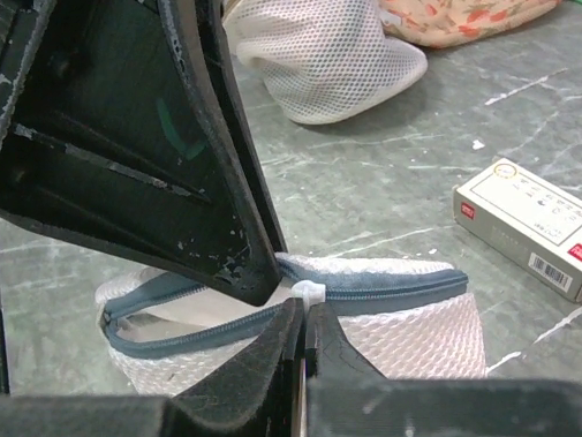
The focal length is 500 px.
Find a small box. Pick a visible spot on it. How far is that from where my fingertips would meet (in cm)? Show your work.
Where the fingertips would meet: pixel (308, 314), depth ≈ 14.9 cm
Small box: pixel (565, 241), depth ≈ 33.3 cm
Ahead = object depth − fingertip depth = 33.3 − 14.9 = 18.4 cm
Right of the fingertips ≈ 16.4 cm
Down from the fingertips ≈ -2.5 cm
Distance = √(ahead² + right² + down²) = √(18.4² + 16.4² + (-2.5)²) = 24.8 cm
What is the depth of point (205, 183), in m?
0.134
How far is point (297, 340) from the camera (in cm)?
11.2
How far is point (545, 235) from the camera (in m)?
0.338
